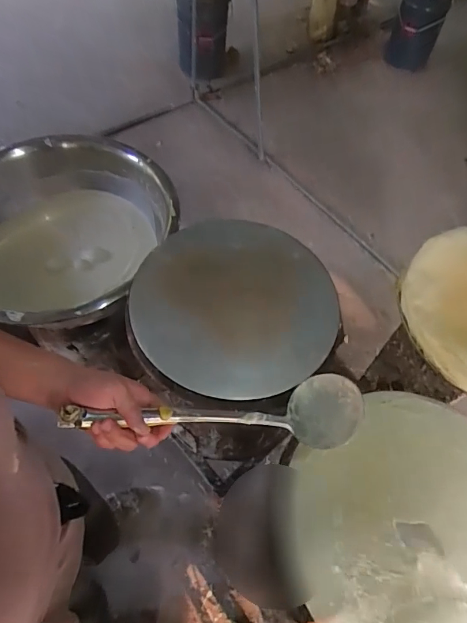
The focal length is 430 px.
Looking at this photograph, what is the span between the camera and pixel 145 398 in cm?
48.2

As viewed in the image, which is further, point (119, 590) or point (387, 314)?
point (387, 314)

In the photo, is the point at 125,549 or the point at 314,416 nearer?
the point at 314,416

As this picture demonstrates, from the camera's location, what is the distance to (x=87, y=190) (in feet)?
4.156

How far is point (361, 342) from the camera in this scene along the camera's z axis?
1763 millimetres

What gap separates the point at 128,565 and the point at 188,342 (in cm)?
89.8

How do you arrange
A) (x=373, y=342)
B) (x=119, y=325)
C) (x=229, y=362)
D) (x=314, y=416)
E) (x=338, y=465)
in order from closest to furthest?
(x=314, y=416), (x=338, y=465), (x=229, y=362), (x=119, y=325), (x=373, y=342)

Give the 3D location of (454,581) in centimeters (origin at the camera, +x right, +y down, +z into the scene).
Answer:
(29.8, 36.5, 58.2)

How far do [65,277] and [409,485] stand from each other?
0.892m

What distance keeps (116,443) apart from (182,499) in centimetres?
105.8

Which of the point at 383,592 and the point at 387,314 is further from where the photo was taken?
the point at 387,314

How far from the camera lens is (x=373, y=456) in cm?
67.5

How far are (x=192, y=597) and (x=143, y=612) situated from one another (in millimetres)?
142

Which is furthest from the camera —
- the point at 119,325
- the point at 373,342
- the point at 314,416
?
the point at 373,342

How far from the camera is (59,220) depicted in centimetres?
121.4

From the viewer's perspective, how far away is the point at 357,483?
652mm

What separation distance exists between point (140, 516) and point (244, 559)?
352mm

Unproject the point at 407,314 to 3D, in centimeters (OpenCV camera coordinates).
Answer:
(32.9, 0.5, 81.2)

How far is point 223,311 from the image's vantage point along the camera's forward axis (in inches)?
33.75

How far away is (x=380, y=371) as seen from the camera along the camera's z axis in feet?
3.742

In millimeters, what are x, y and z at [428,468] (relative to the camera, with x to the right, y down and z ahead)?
(300, 242, 662)

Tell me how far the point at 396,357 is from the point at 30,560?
0.927 m

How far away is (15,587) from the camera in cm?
30.7
